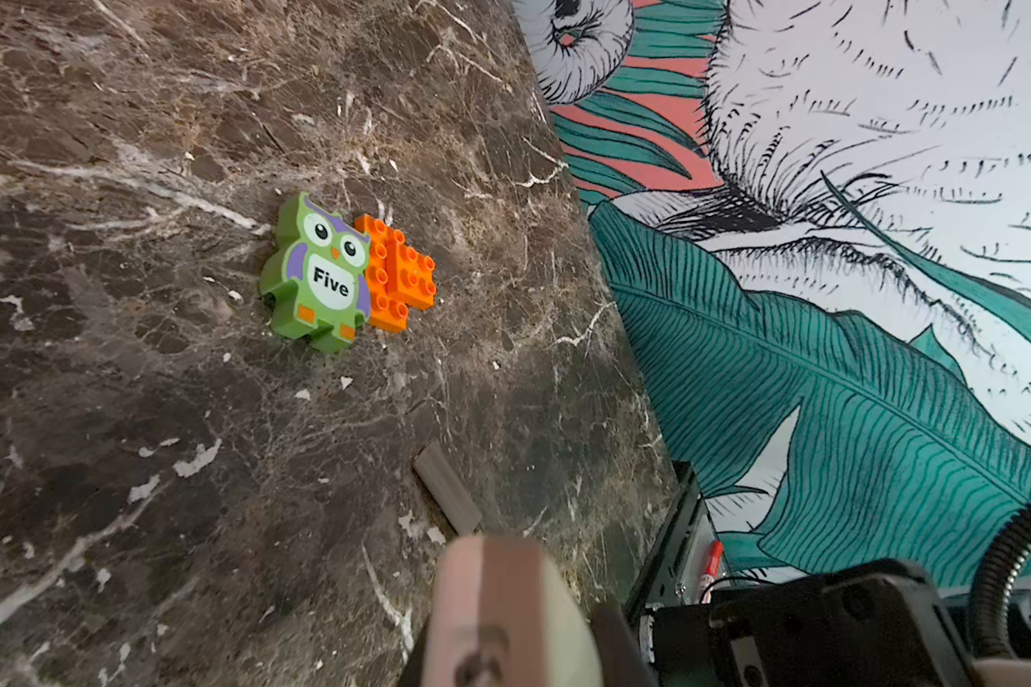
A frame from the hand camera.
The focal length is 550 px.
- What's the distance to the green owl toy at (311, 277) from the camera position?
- 27.5 centimeters
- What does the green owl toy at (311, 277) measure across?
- 5.2 centimeters
